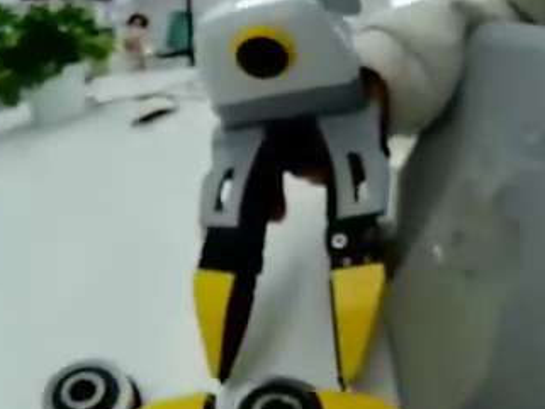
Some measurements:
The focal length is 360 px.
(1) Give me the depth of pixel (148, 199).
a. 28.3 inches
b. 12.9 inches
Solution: b
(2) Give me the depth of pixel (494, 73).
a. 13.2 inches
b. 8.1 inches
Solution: b
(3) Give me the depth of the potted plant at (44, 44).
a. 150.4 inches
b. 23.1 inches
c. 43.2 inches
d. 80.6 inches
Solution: b
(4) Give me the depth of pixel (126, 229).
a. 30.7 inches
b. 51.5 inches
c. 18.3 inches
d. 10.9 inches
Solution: d
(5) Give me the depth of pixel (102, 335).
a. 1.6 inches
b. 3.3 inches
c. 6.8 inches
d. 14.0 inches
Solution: c
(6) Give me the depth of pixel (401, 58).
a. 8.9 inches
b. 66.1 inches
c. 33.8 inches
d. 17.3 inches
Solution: a
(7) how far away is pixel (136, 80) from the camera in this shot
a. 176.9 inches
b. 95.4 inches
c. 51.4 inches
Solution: c
